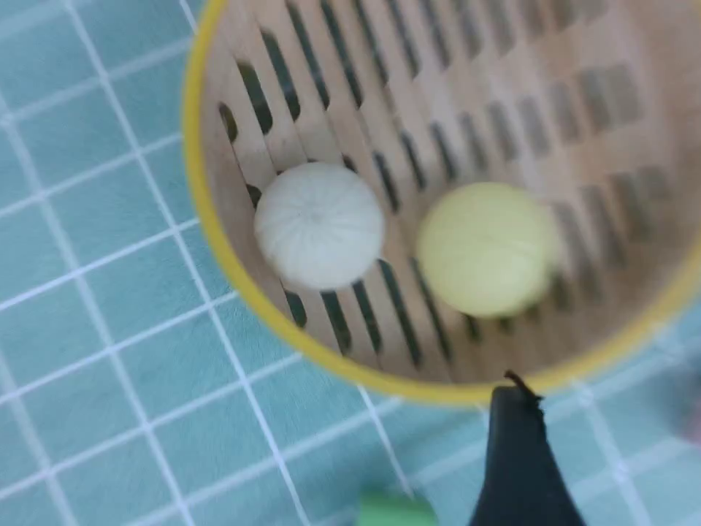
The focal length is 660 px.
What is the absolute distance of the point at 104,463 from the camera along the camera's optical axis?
316mm

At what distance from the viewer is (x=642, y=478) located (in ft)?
1.035

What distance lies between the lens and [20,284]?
32.4cm

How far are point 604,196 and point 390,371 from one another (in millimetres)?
128

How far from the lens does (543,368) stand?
0.279 m

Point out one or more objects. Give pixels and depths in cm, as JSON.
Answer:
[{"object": "white bun", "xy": [319, 226], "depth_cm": 26.5}, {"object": "yellow bun", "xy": [487, 248], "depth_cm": 26.2}]

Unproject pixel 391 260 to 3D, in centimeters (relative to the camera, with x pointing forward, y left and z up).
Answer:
(29.9, -1.9, 0.1)

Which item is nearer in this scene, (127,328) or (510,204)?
(510,204)

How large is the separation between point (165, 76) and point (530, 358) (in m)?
0.221

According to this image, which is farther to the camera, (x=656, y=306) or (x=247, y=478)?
(x=247, y=478)

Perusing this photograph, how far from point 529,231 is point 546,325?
0.052 metres

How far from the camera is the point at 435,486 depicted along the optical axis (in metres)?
0.316

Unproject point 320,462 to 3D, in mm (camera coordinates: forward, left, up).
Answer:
(317, 14, -96)

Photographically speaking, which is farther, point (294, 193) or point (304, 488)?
point (304, 488)

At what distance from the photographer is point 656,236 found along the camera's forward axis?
0.955 feet

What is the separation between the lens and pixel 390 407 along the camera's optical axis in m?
0.320

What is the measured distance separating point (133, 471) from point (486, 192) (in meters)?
0.207

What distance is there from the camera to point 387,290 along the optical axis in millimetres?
301
